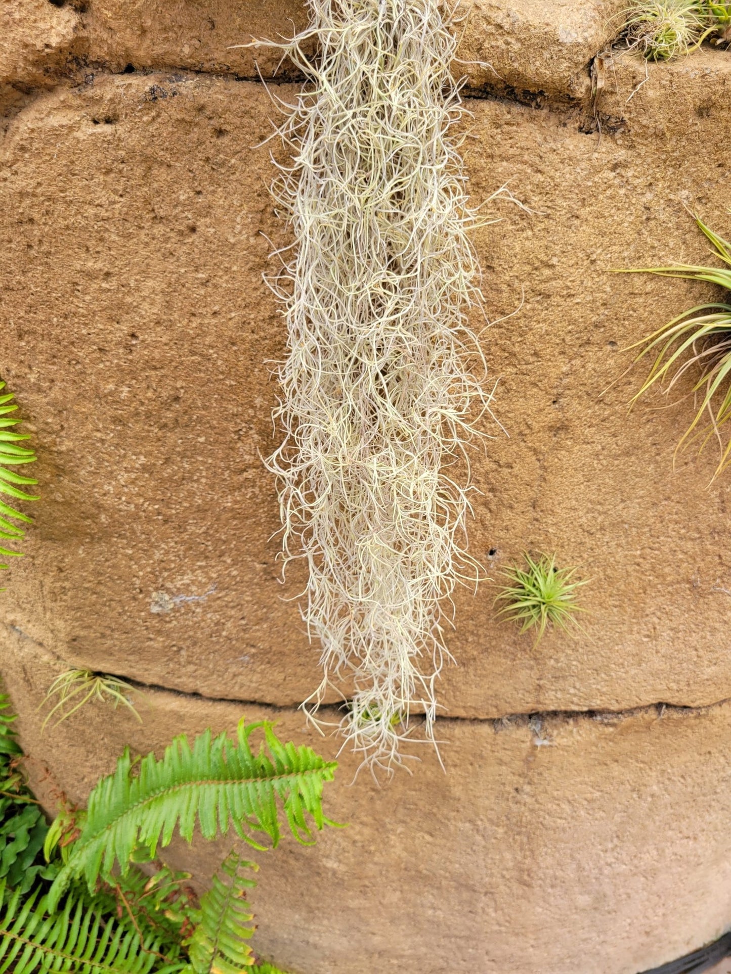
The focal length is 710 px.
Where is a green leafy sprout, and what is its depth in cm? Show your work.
Location: (86, 692)
Edge pixels: (44, 699), (134, 689)
Span in pixels = sqrt((134 - 44)**2 + (699 - 689)**2) = 91 px
True span ~ 9.0 cm
Depth = focal length * true span / span in pixels = 710 * 9.0 / 91 = 70.2 cm
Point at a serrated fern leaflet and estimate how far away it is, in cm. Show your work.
Location: (197, 799)
Edge pixels: (70, 847), (333, 761)
Span in pixels = sqrt((333 - 70)**2 + (847 - 761)**2) = 277 px
True span ~ 23.6 cm
Depth = focal length * true span / span in pixels = 710 * 23.6 / 277 = 60.5 cm
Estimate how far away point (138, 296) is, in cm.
54.1
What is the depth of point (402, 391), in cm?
52.9
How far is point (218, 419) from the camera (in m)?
0.589
